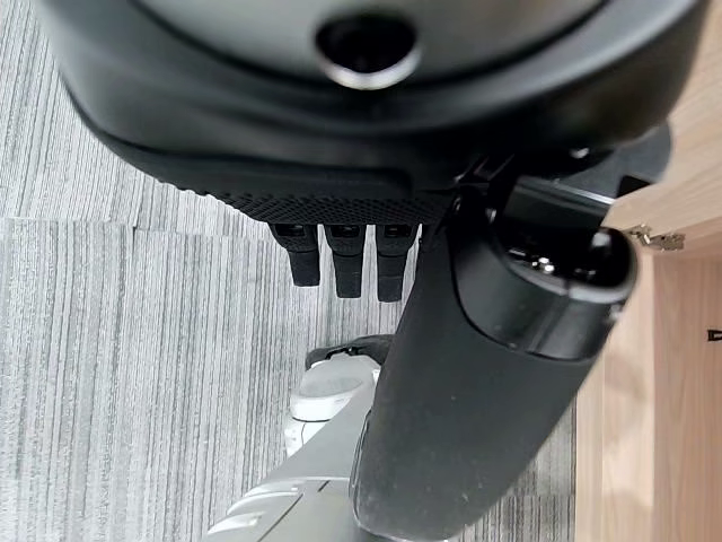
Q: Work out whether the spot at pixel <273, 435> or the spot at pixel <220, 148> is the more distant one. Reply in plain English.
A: Between the spot at pixel <273, 435> and the spot at pixel <220, 148>, the one lying at greater depth is the spot at pixel <273, 435>.
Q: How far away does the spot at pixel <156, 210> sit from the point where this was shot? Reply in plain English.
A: Looking through the camera, the spot at pixel <156, 210> is about 587 millimeters away.
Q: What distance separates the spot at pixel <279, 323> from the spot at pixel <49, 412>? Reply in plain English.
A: The distance separating the spot at pixel <279, 323> and the spot at pixel <49, 412> is roughly 387 millimeters.
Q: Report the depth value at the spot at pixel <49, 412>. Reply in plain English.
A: The estimated depth of the spot at pixel <49, 412> from the camera is 547 millimeters.
